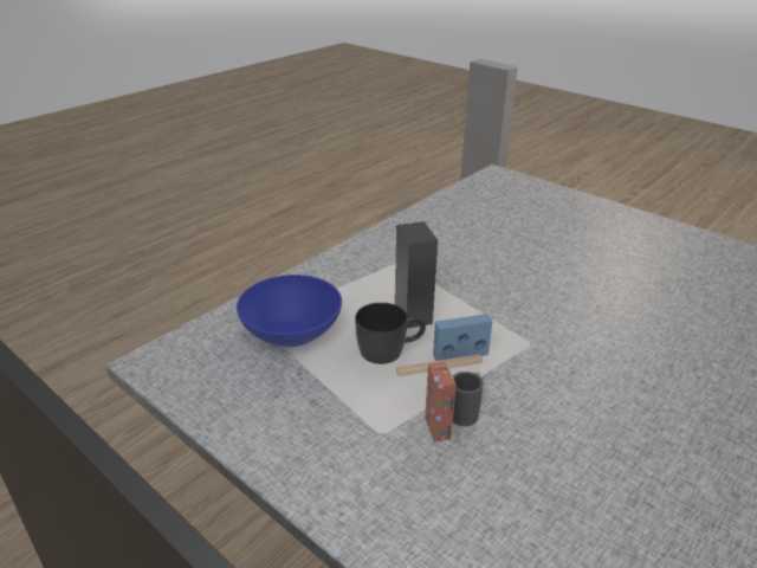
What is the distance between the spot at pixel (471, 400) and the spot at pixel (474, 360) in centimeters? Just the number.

14.8

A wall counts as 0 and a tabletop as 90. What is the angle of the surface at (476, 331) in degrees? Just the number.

0

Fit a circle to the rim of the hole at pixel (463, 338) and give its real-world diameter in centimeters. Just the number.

2.0

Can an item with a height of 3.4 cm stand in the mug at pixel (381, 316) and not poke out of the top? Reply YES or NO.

YES

